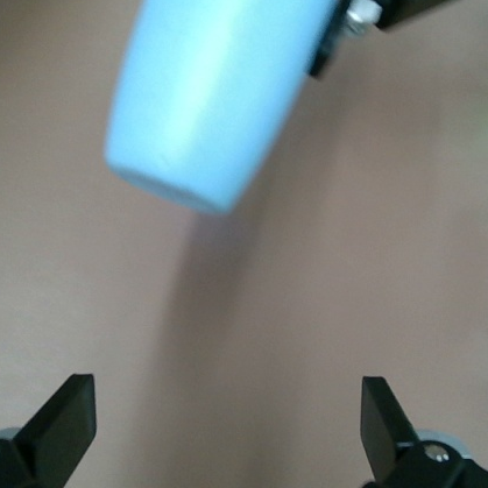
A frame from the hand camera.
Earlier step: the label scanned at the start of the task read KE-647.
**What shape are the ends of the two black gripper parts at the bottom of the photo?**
Pointed, like angular wedges

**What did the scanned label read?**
KE-647

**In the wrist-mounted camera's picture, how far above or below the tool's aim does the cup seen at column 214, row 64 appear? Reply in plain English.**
12.0 cm up in the tool frame.

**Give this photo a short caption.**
Light blue tapered object above a gripper

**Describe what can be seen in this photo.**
A smooth light blue object that looks like a tapered cup hangs into view from the top, next to some dark hardware. Two black gripper fingers show at the bottom corners. The background is a plain, blurry beige surface with a soft shadow across it.

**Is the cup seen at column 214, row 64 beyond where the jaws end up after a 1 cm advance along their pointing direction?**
Yes.

